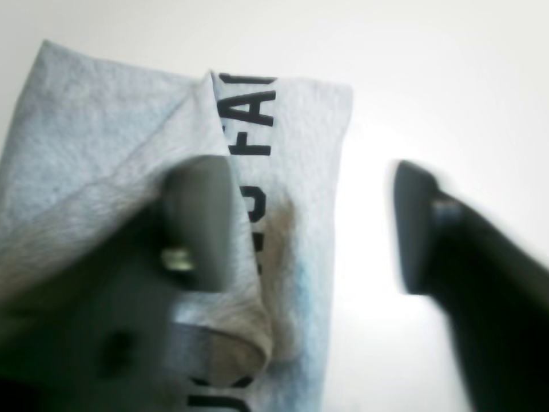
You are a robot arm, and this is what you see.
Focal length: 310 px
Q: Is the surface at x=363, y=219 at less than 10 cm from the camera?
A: nope
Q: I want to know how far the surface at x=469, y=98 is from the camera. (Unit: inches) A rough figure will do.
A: ~9 in
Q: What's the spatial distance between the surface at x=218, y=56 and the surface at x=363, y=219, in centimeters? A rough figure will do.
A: ~16 cm
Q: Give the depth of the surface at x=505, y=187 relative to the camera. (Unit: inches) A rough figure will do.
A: ~9 in
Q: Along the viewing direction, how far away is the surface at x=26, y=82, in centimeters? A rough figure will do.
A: ~22 cm
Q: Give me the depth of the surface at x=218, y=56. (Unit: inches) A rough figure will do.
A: ~9 in
